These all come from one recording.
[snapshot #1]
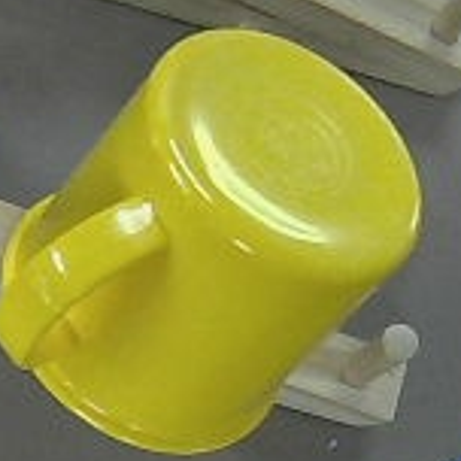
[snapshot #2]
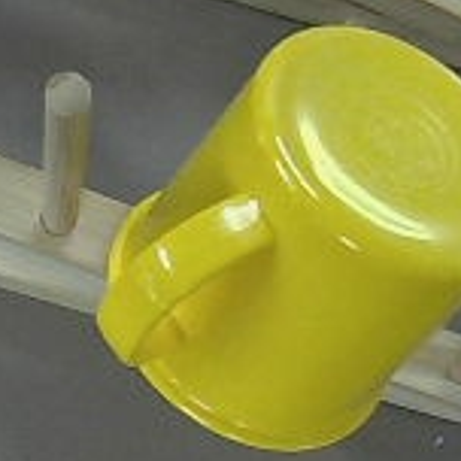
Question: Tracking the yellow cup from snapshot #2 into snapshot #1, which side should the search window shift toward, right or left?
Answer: left

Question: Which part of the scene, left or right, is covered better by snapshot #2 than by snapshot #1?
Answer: left

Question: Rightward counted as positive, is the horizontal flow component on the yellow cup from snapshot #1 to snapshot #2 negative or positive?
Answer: positive

